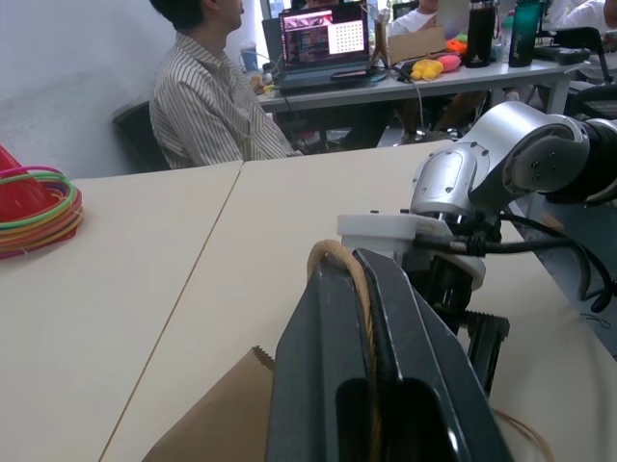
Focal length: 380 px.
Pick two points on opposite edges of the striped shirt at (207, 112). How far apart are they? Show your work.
Physical size ≈ 27.7 cm
Edges: (160, 145), (247, 86)
Apparent size = sqrt((247 - 160)^2 + (145 - 86)^2) = 105 px
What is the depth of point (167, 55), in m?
0.930
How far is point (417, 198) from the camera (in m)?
0.284
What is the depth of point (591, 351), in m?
0.303
